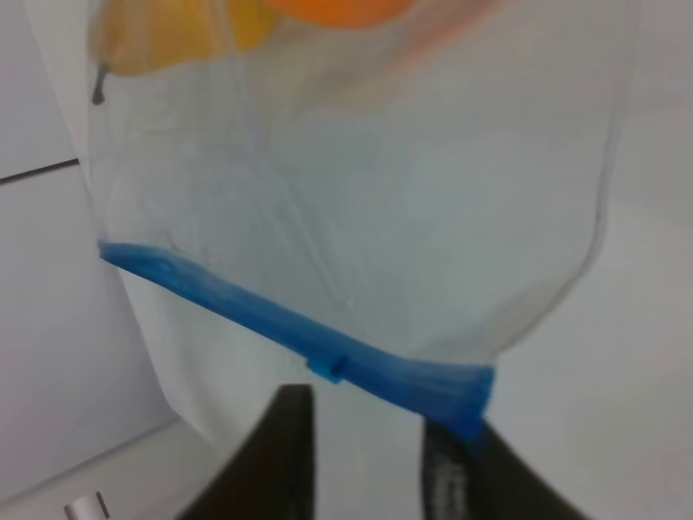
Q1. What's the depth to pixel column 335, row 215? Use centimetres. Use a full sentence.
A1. The distance between the lens and pixel column 335, row 215 is 33.6 cm.

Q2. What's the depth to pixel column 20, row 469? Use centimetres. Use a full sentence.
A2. The distance between the lens and pixel column 20, row 469 is 83.6 cm.

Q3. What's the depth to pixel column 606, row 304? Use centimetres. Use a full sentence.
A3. The distance between the lens and pixel column 606, row 304 is 22.2 cm.

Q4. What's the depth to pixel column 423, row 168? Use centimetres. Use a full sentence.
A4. The distance between the lens and pixel column 423, row 168 is 27.0 cm.

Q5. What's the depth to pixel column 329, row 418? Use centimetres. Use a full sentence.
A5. The distance between the lens and pixel column 329, row 418 is 43.1 cm.

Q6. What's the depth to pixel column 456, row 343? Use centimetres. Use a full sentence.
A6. The distance between the lens and pixel column 456, row 343 is 29.5 cm.

